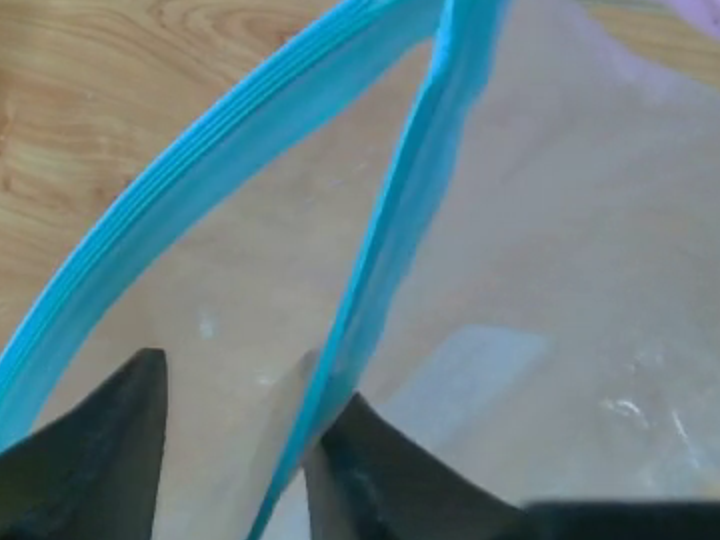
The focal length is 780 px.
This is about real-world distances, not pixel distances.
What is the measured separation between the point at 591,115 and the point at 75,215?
260 mm

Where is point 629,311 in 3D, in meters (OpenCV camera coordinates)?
(0.112, 0.017, 0.343)

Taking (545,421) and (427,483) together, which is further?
(545,421)

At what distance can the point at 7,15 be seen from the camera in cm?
41.7

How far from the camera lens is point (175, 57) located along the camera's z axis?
39.5 cm

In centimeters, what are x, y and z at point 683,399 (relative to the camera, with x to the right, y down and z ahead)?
(13.2, 5.3, 33.7)

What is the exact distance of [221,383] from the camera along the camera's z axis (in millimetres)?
380

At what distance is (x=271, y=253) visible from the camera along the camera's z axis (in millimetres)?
375

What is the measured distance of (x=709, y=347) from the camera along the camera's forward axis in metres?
0.34

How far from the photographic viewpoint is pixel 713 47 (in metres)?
0.34

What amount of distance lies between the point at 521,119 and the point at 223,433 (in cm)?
20.4

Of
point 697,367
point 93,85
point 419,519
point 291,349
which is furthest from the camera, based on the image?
point 93,85

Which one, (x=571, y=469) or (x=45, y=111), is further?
(x=45, y=111)

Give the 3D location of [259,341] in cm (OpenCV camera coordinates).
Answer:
(-5.0, 3.4, 37.6)

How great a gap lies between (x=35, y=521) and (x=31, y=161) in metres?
0.38

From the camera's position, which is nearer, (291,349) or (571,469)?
(571,469)

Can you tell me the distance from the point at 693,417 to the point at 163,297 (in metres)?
0.24

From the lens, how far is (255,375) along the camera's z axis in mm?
377

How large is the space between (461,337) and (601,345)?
0.06 metres

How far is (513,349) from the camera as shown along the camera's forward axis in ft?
1.15

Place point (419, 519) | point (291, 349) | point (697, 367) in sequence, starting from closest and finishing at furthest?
1. point (419, 519)
2. point (697, 367)
3. point (291, 349)

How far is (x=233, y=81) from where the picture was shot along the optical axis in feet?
1.27

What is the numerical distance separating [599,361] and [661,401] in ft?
0.10
